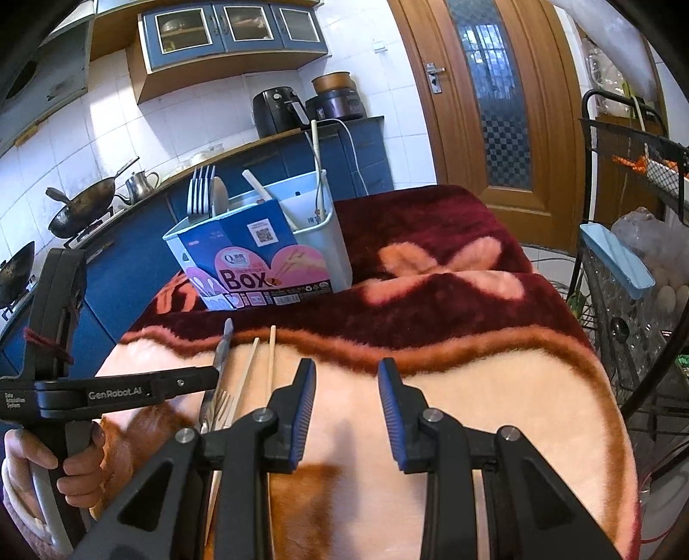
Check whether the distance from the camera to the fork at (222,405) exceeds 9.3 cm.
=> yes
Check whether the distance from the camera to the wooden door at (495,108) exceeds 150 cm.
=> no
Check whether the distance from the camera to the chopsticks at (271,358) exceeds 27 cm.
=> no
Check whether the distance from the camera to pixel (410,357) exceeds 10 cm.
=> yes
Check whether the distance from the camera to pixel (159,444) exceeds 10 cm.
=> yes
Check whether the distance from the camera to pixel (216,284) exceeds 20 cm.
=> yes
